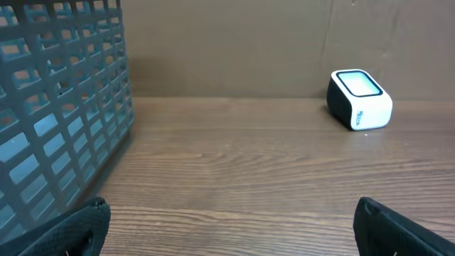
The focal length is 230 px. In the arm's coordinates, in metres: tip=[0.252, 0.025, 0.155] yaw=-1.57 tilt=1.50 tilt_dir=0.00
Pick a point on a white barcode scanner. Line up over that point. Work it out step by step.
White barcode scanner: at (359, 100)
Spot straight below the gripper: below the image
Gap right in the image ≈ 0.252 m
Gap up in the image ≈ 0.344 m
Image right, in the arm's axes = (cos(yaw), sin(yaw)) = (cos(-1.57), sin(-1.57)) = (0.001, -1.000)
Image up, in the arm's axes = (-sin(yaw), cos(yaw)) = (1.000, 0.001)
Move = gap right * image right + gap up * image up = 0.252 * (0.001, -1.000) + 0.344 * (1.000, 0.001) = (0.344, -0.252) m
Target = tip + move = (0.252, 0.025) + (0.344, -0.252) = (0.596, -0.227) m
Length of the move = sqrt(0.344^2 + (-0.252)^2) = 0.426 m
Lined up to begin with (within 0.02 m)? 0.426 >= 0.02, so no
